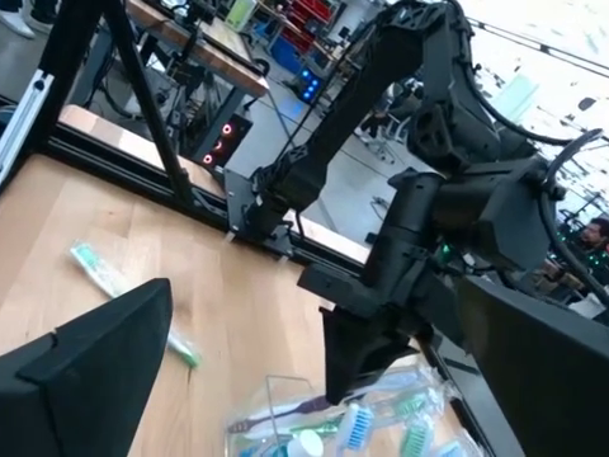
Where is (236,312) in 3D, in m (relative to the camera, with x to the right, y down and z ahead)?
(-0.090, 0.110, 0.536)

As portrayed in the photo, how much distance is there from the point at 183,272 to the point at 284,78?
577.5 centimetres

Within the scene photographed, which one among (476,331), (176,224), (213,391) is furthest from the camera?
(176,224)

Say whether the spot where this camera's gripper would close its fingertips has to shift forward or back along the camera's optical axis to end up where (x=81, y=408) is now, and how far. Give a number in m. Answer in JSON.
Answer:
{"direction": "back", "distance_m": 0.045}

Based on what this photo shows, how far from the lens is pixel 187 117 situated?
2533mm

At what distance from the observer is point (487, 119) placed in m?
0.380

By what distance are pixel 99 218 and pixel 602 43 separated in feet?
17.770

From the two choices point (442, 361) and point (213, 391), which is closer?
point (213, 391)

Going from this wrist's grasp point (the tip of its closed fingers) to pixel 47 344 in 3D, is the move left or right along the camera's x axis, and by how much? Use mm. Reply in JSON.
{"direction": "left", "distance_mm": 47}

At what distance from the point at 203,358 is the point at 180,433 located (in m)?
0.092

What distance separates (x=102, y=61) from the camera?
5.163 ft

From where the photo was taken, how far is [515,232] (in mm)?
292

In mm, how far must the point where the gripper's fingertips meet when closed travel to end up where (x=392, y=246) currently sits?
249

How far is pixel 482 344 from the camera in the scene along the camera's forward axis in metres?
0.099

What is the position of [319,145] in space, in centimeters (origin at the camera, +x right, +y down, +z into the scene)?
(2.1, -12.3, 61.1)

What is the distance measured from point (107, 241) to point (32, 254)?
3.53 inches

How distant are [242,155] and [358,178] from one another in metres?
2.035

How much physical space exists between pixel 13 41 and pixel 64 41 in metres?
2.598

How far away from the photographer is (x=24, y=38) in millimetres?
2493

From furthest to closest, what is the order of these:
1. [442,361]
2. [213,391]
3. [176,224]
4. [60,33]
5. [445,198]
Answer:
[442,361], [176,224], [60,33], [213,391], [445,198]

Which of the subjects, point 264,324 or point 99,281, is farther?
point 264,324

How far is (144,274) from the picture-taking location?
0.483 metres

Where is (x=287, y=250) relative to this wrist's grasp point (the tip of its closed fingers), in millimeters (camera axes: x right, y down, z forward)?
(-35, 20, 597)

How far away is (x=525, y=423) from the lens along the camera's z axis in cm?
8.6

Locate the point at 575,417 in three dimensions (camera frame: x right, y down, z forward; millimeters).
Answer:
(47, 33, 74)

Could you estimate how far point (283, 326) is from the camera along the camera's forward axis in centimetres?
57.5

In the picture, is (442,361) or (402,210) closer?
(402,210)
